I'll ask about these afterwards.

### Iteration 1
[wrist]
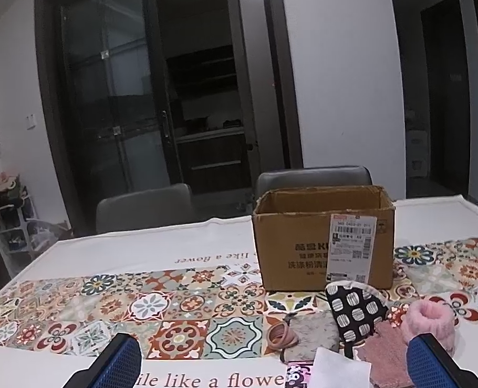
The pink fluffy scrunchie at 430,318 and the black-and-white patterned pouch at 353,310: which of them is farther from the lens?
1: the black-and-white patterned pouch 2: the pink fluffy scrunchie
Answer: 1
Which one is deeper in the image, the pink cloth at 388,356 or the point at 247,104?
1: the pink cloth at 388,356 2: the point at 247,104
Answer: 2

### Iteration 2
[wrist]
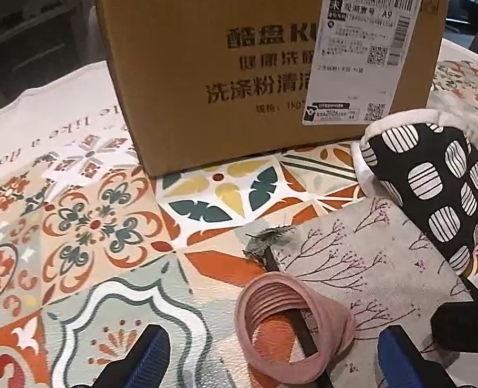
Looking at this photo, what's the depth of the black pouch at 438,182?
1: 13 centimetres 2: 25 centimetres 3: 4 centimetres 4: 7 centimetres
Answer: 1
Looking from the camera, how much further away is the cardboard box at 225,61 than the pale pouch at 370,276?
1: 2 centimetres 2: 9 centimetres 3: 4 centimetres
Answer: 3
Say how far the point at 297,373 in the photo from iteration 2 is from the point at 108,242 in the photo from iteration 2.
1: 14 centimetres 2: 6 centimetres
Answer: 1
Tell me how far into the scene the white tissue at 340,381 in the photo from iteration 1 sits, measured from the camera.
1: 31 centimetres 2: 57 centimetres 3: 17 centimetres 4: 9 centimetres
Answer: 1
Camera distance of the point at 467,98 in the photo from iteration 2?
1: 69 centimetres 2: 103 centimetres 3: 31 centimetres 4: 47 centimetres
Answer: 3
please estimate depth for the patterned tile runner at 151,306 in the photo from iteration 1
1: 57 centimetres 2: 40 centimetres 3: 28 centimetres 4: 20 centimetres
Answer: 1
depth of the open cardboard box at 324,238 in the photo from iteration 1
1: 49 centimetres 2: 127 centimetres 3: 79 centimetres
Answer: 1
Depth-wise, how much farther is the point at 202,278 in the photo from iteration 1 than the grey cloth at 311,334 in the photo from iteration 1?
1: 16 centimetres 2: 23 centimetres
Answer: 2
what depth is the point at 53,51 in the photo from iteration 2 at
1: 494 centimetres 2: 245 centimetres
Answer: 2
